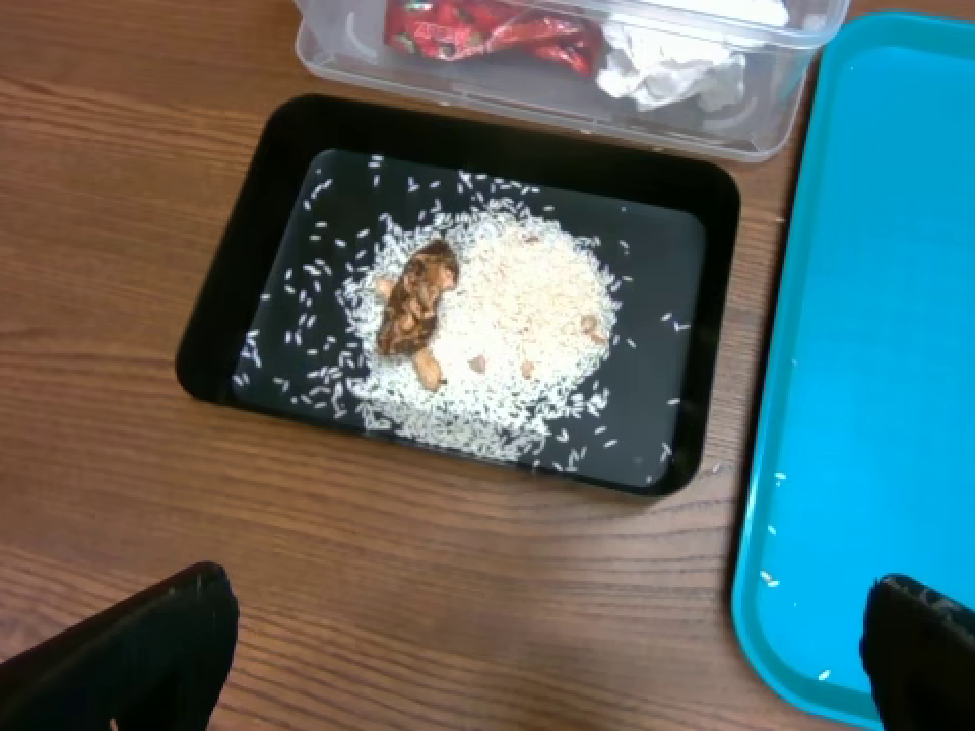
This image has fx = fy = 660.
- For the brown scrap at [417, 295], what's the left/right correction for the gripper? Answer in cm. Round it. Spell it out.
- Seven centimetres to the left.
- How deep is the brown scrap at [417, 295] relative to the fingertips, in the gripper's pointing direction? Answer in cm. Round it. Spell it out.
- Twenty-seven centimetres.
